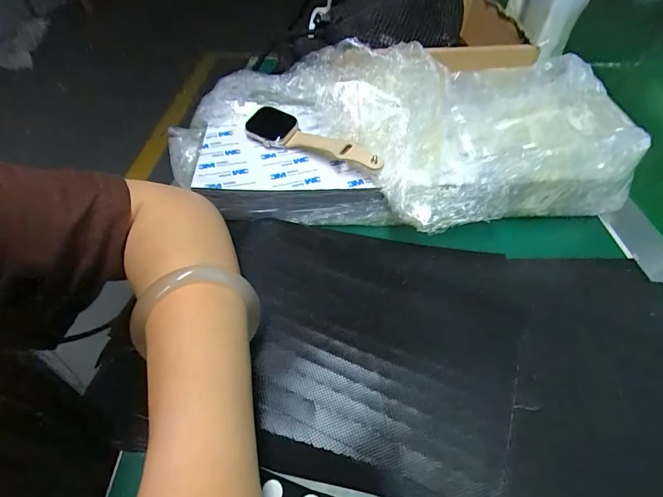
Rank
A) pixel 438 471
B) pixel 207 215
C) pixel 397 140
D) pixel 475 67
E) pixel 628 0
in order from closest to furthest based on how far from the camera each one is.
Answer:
pixel 438 471 < pixel 207 215 < pixel 397 140 < pixel 475 67 < pixel 628 0

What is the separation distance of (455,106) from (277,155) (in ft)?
0.524

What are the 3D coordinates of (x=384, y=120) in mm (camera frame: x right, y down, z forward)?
(44, -105, 299)

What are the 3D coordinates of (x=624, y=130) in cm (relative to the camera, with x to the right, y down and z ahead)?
(21.6, -8.7, 26.9)

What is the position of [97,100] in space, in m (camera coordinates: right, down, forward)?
(-0.304, -0.192, 0.475)

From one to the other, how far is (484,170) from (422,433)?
7.39 inches

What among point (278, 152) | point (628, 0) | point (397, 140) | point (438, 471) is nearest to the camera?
point (438, 471)

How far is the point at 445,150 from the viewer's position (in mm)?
302

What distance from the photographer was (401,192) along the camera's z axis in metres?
0.267

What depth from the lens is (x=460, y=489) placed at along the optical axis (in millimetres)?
179

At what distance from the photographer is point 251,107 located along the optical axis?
33.4 centimetres

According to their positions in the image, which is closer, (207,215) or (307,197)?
(207,215)

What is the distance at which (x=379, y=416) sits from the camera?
0.645 ft

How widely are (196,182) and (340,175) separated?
0.367 ft

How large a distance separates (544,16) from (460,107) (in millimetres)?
200

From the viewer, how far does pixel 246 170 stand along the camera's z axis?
0.963 feet

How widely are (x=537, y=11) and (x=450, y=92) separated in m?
0.216

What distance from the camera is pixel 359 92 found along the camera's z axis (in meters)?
0.310

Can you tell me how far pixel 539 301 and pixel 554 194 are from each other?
8.5 cm

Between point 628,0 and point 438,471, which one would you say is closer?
point 438,471

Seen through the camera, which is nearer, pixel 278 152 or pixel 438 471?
pixel 438 471

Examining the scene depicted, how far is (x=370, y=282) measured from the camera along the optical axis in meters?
0.296

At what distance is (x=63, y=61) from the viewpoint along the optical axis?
0.442m
